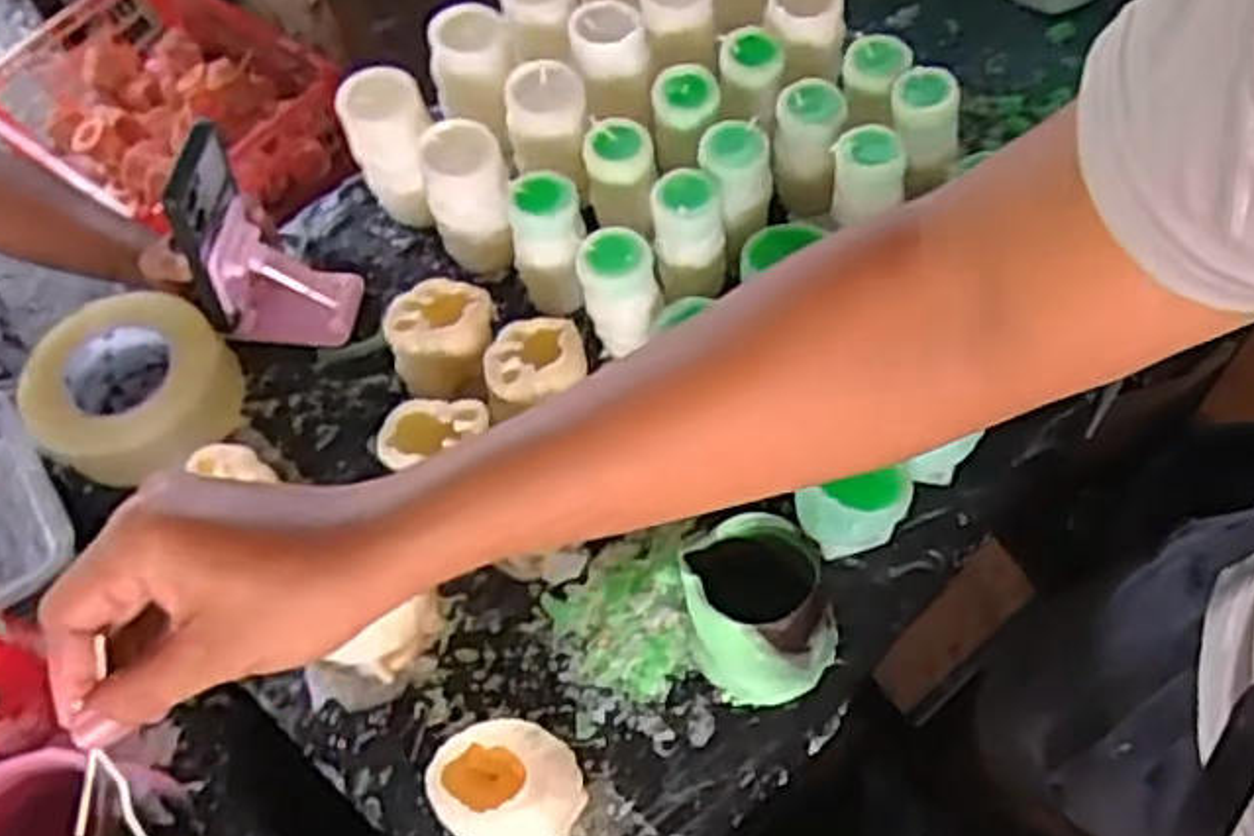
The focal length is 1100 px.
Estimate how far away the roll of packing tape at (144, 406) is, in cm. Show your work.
Endpoints: (37, 447), (219, 333)
Physical size: about 15.5 cm
Apparent size = sqrt((219 - 37)^2 + (447 - 333)^2) = 215 px
Distance = focal length * physical size / apparent size = 1100 * 15.5 / 215 = 79.3 cm
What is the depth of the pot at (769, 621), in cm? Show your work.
Endpoints: (759, 511), (759, 708)
Physical size: about 12.1 cm
Apparent size = 708 - 511 = 197 px
Distance = focal length * physical size / apparent size = 1100 * 12.1 / 197 = 67.6 cm
